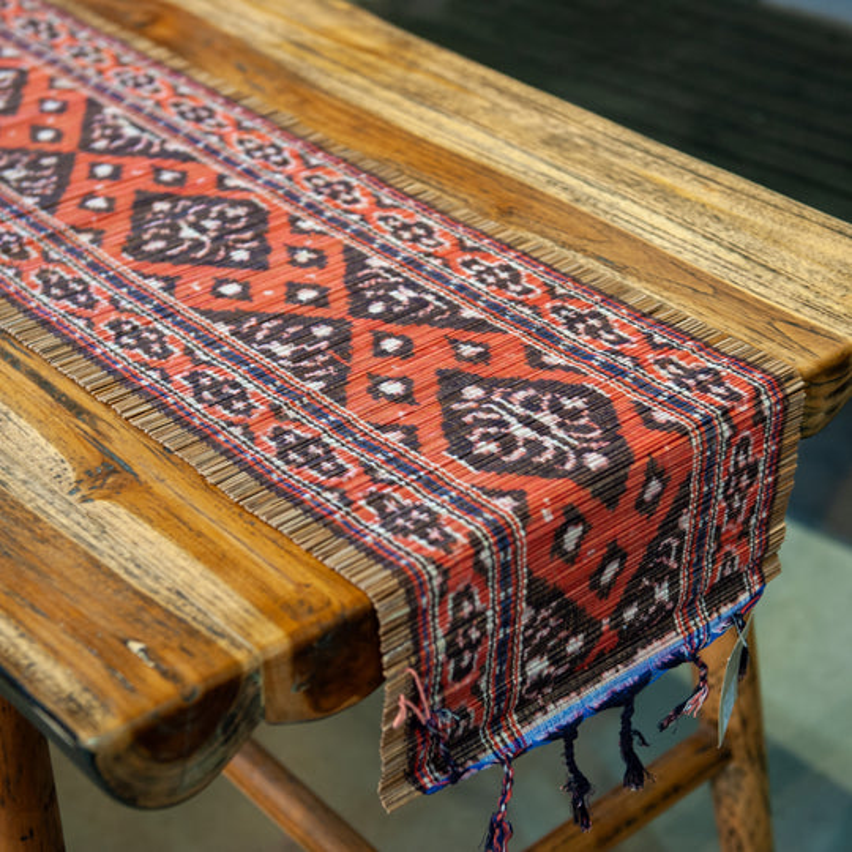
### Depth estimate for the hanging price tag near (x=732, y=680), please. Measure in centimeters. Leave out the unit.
122.7

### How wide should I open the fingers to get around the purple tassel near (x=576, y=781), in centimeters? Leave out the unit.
1.5

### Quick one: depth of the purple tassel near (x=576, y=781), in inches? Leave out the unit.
45.5

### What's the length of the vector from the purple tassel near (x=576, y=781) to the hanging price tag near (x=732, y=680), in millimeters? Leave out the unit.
140

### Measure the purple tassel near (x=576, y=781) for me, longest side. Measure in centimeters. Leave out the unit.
6.3

